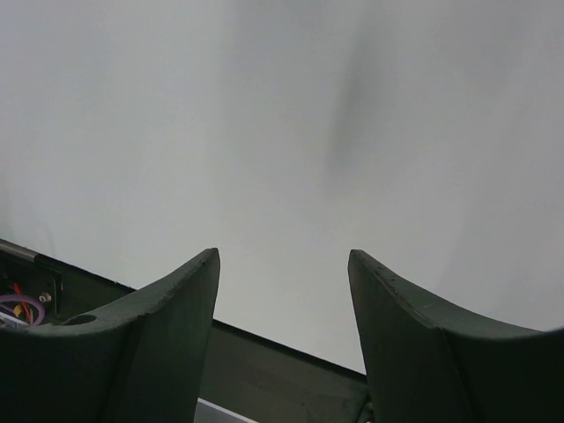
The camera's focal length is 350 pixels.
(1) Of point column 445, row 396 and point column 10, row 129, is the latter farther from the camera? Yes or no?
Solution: yes
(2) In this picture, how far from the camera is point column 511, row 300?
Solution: roughly 0.314 meters
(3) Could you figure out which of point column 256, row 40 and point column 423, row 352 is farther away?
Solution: point column 256, row 40
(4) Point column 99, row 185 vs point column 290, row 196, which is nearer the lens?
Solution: point column 290, row 196
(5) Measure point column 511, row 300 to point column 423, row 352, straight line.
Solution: roughly 0.310 meters
